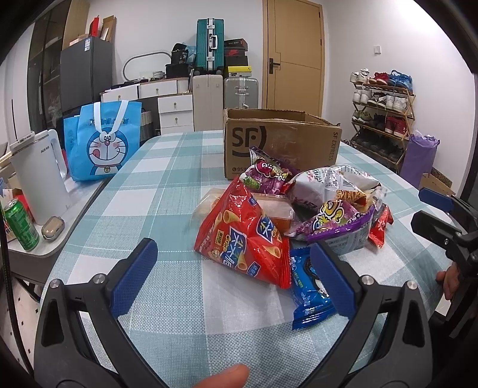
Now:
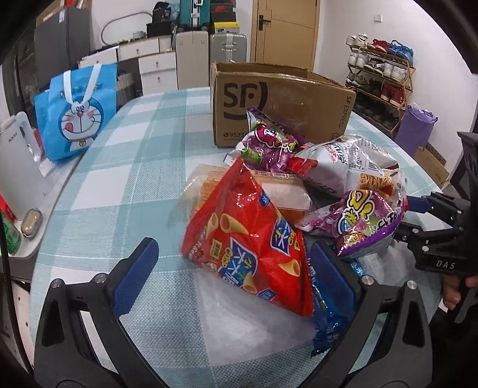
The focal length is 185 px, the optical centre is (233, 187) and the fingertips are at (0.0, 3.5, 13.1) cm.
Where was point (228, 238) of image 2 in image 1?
[228, 227]
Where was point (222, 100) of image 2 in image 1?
[231, 141]
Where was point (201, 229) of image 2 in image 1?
[210, 227]
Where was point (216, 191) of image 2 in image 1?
[221, 198]
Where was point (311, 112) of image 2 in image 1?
[302, 149]
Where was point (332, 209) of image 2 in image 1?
[312, 218]
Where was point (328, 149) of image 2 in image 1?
[307, 173]
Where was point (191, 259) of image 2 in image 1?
[201, 251]
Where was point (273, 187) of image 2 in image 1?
[265, 202]
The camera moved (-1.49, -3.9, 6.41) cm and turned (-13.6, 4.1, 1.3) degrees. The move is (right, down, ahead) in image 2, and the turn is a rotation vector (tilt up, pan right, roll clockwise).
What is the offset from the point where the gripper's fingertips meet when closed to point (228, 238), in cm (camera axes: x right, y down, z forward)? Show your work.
Match in image 1: (228, 227)
Lens distortion: small
Without the rotation = (228, 227) rotated by (13.6, -4.1, -1.3) degrees = (215, 183)
Shift in y = 183 − 238 = -55 px
Pixels from centre = 183 − 187 = -4 px
Depth = (focal length × move down − pixels from centre × move ahead) / shift = (185 × (-3.9) − (-4) × 6.41) / (-55) = (-721.5 − (-25.64)) / (-55) = -695.86 / (-55) = 12.7 cm
Right of the camera = (x − centre x) × depth / focal length = (228 − 233) × 12.7 / 185 = -0.3 cm
Down from the camera = (y − centre y) × depth / focal length = (238 − 187) × 12.7 / 185 = 3.5 cm
Offset = (right, down, depth) − fingertips = (-0.3, 3.5, 12.7) − (0.0, 3.5, 13.1) = (-0.3, 0.0, -0.4) cm
Between the fingers? yes
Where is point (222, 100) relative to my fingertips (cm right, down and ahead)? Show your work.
Match in image 1: (231, 141)
Lens distortion: too large to triangulate
Depth by eye ≈ 25.0 cm
Right of the camera ≈ -1.6 cm
Down from the camera ≈ -12.8 cm
Offset = (right, down, depth) − fingertips = (-1.6, -12.8, 25.0) − (0.0, 3.5, 13.1) = (-1.6, -16.3, 11.9) cm
Between the fingers? no
